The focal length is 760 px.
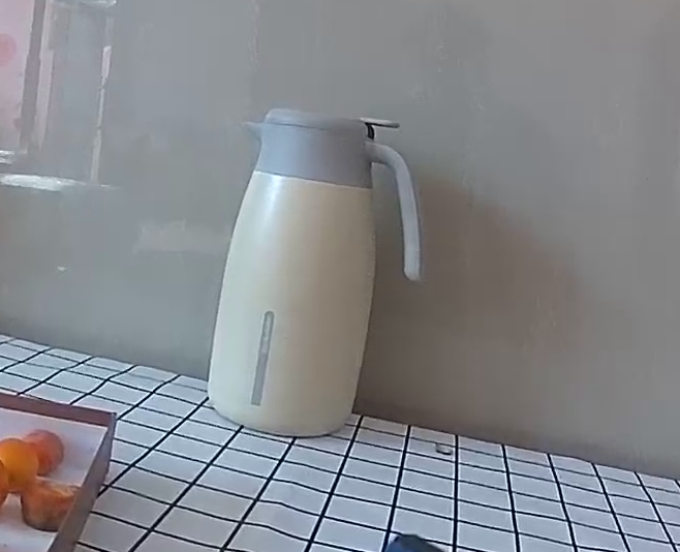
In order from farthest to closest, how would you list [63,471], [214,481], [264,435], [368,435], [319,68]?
[319,68]
[368,435]
[264,435]
[214,481]
[63,471]

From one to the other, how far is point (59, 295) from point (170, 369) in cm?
15.2

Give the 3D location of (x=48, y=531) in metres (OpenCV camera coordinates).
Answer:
(-0.167, 0.149, 0.409)

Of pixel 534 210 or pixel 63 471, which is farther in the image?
pixel 534 210

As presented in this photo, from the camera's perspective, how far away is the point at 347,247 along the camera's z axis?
0.646 meters

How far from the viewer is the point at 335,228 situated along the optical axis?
2.096ft

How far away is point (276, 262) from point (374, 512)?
0.220m

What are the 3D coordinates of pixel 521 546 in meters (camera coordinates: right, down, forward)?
(0.138, 0.186, 0.522)

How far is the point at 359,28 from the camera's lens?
744mm

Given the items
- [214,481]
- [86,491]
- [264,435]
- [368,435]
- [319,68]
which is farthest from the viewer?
[319,68]

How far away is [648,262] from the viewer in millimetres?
725

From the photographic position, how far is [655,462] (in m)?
0.736

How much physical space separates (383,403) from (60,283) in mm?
373

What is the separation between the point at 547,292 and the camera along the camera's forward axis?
2.431 ft

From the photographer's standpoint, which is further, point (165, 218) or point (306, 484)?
point (165, 218)

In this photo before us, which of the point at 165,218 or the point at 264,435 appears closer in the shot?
the point at 264,435

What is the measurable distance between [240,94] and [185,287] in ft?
0.682

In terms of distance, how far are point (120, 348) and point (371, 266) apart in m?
0.307

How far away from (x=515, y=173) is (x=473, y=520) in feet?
1.113

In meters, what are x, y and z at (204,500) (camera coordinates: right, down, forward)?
(-0.089, 0.152, 0.503)

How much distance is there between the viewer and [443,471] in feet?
2.094

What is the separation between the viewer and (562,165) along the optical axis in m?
0.729

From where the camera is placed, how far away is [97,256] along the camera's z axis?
800 mm
